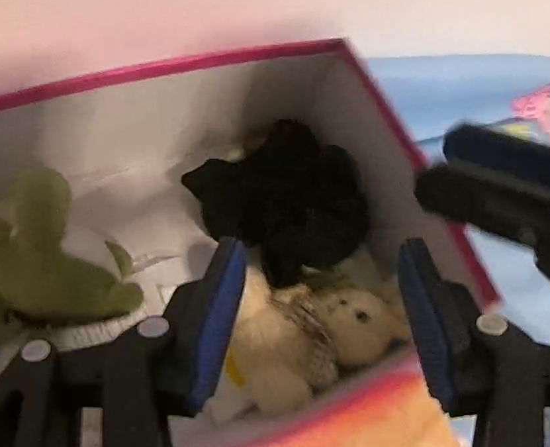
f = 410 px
Tell me the distance between the camera and the cream teddy bear at x=337, y=328.

7.8 in from the camera.

Is the spot at x=234, y=278 less than 3 in out from the lens?

No.

Give the depth of the pink-rimmed box at x=106, y=80 relative to the camera.

About 6.9 in.

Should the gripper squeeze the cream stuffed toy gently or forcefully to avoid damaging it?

Gently

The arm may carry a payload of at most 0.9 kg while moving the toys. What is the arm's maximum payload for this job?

0.9 kg

Is the black soft toy at x=291, y=196 nearer the camera than the green plush at x=33, y=255 is?

No.

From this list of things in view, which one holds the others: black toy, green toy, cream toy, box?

Box

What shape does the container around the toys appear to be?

It appears rectangular, with straight sides.

